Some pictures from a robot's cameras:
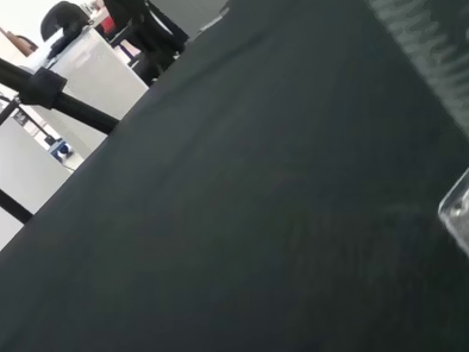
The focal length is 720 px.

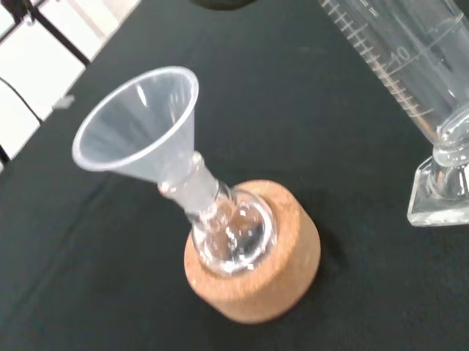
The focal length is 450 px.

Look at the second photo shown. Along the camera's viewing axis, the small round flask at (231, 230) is 10 inches out.
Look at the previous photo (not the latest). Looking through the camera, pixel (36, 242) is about 22 inches away.
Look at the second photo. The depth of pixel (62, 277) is 15 inches.
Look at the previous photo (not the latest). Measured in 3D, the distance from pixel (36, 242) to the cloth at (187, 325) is 13 inches.
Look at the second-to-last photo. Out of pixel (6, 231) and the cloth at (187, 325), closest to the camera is the cloth at (187, 325).
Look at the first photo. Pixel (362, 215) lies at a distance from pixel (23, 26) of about 317 inches.
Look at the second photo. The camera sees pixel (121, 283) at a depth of 13 inches.
